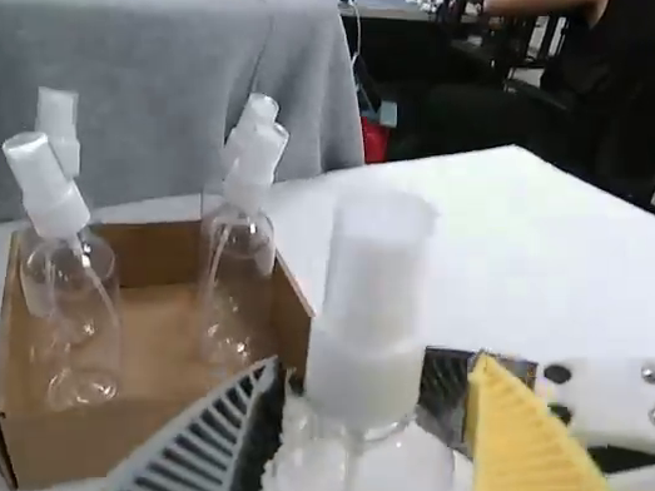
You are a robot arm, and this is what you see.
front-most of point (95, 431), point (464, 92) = point (95, 431)
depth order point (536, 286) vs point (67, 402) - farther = point (536, 286)
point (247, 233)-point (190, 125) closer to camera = point (247, 233)
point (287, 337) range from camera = 0.332 metres
